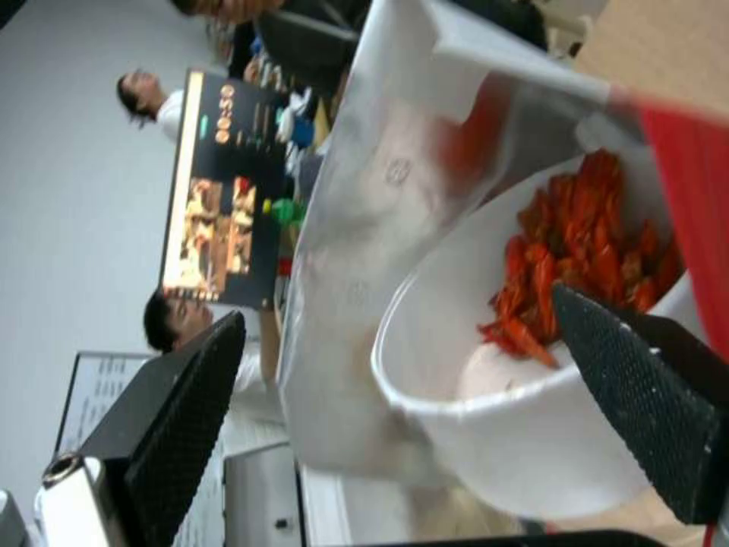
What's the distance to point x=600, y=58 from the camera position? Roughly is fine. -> In camera coordinates, point x=600, y=58 has a depth of 0.42m.
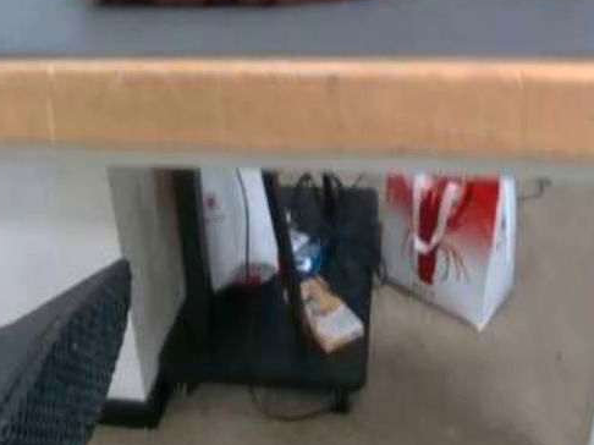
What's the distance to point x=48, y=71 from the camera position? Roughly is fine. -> In camera coordinates, point x=48, y=71 has a depth of 0.21m.
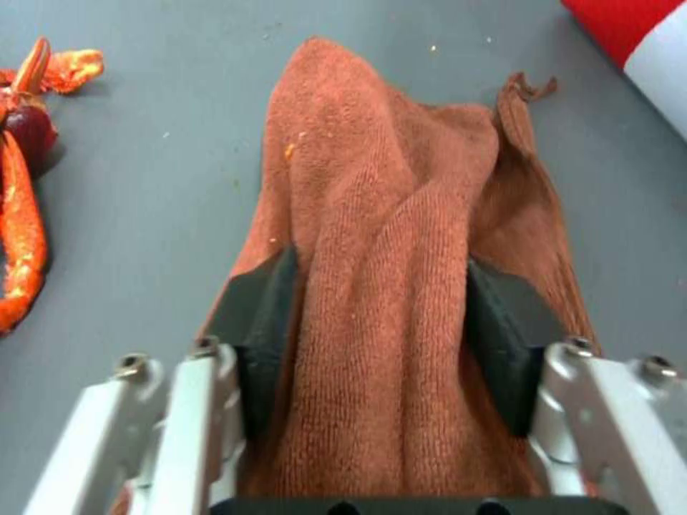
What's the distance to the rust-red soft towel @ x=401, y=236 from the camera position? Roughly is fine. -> In camera coordinates, the rust-red soft towel @ x=401, y=236 has a depth of 0.10m.
